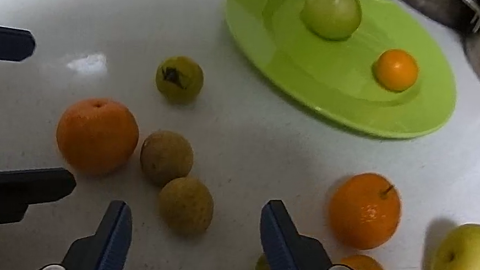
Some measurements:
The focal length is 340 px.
Left/right direction to push the small orange near [394, 69] to the yellowish fruit near [183, 201]: left.
Distance to the camera of the lime-green plate near [323, 74], compared with the yellowish fruit near [183, 201]: farther.
The way the yellowish fruit near [183, 201] must go, vertically in the frame, to land at the lime-green plate near [323, 74] is up.
Since the yellowish fruit near [183, 201] won't move, the lime-green plate near [323, 74] must go to the left in the image to meet it.
In terms of distance from the viewer, the small orange near [394, 69] is, compared with the yellowish fruit near [183, 201], farther.
